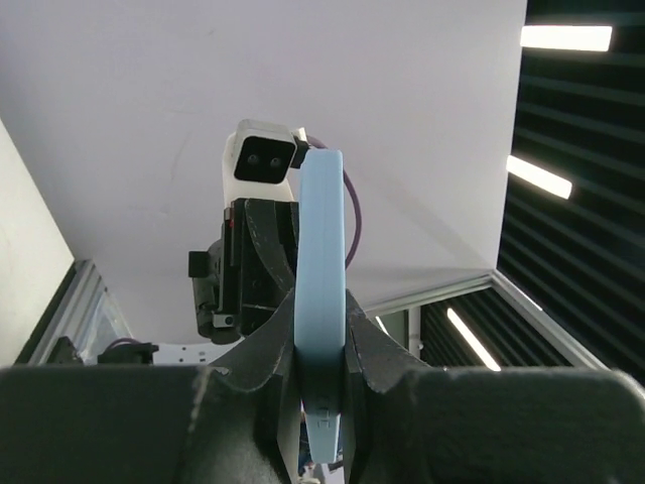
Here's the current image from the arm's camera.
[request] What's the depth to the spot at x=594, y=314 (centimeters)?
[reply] The spot at x=594, y=314 sits about 210.5cm away.
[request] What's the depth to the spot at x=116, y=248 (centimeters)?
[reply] The spot at x=116, y=248 sits about 78.1cm away.
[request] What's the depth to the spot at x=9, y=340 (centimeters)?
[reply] The spot at x=9, y=340 sits about 49.2cm away.
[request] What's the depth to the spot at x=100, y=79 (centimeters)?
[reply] The spot at x=100, y=79 sits about 63.1cm away.
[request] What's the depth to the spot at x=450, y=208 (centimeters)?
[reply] The spot at x=450, y=208 sits about 89.9cm away.
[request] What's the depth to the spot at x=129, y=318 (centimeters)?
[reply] The spot at x=129, y=318 sits about 86.9cm away.
